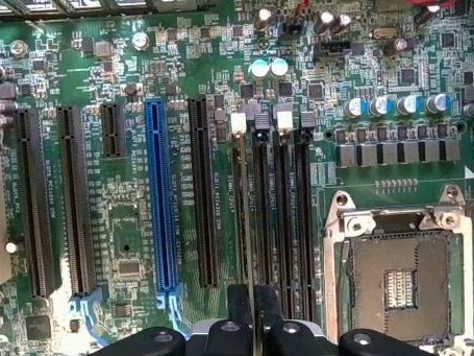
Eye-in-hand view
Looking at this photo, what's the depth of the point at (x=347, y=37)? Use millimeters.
204mm
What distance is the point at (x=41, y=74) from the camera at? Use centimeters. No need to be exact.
19cm
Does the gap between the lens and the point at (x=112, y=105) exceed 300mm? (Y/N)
N
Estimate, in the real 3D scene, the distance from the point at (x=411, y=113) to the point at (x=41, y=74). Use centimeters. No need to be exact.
18cm
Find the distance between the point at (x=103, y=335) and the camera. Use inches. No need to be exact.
8in
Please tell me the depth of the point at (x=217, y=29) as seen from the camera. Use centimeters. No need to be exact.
20cm
